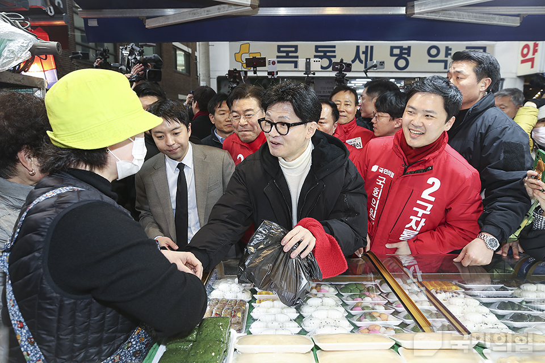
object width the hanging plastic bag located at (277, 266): 0.26 m
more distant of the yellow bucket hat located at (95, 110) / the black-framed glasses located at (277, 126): the black-framed glasses
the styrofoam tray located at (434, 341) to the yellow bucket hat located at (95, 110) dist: 1.08 m
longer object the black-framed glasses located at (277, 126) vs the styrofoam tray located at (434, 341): the styrofoam tray
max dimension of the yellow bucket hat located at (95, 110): 0.28 m
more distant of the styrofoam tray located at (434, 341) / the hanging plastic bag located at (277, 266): the hanging plastic bag
